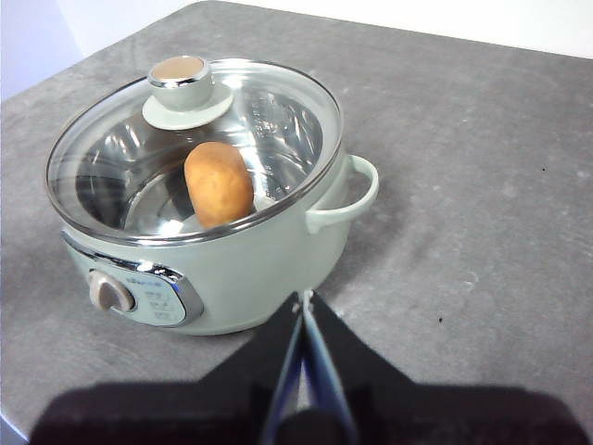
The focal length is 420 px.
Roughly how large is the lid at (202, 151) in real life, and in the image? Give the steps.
Physical span ≈ 22.8 cm
Edge pixels: (46, 174), (341, 131)
Span in the image = sqrt((341 - 46)^2 + (174 - 131)^2) = 298 px
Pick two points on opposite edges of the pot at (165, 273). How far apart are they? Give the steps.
Physical span ≈ 22.6 cm
Edge pixels: (80, 269), (341, 118)
Span in the image = sqrt((341 - 80)^2 + (269 - 118)^2) = 302 px
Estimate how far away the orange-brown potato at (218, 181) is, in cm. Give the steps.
Physical span ≈ 5.2 cm
Edge pixels: (189, 191), (247, 172)
Span in the image = sqrt((247 - 189)^2 + (191 - 172)^2) = 61 px
Depth = focal length * physical span / span in the image = 420 * 5.2 / 61 = 35.8 cm
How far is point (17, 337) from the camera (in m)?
0.386
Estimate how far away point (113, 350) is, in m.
0.368
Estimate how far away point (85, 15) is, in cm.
122.2
